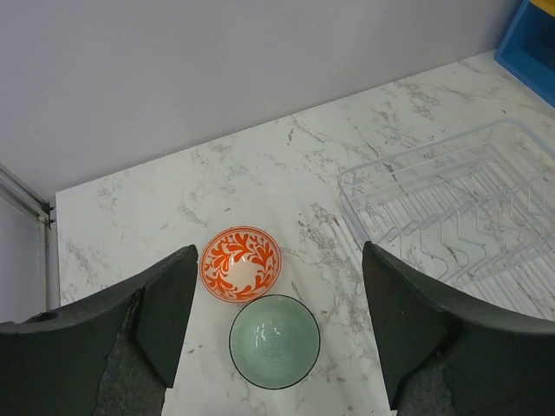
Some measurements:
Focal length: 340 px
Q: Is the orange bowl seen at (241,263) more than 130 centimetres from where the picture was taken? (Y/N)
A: N
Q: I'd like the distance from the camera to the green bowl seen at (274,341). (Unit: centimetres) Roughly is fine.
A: I'd estimate 45 centimetres.
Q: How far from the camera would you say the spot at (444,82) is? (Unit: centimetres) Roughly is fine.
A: The camera is 74 centimetres from the spot at (444,82).
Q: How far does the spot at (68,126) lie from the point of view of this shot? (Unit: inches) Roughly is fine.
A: Roughly 22 inches.
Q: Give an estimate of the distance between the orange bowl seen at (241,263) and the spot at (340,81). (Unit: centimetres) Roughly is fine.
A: They're about 43 centimetres apart.
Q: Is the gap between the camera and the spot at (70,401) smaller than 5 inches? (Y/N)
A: Y
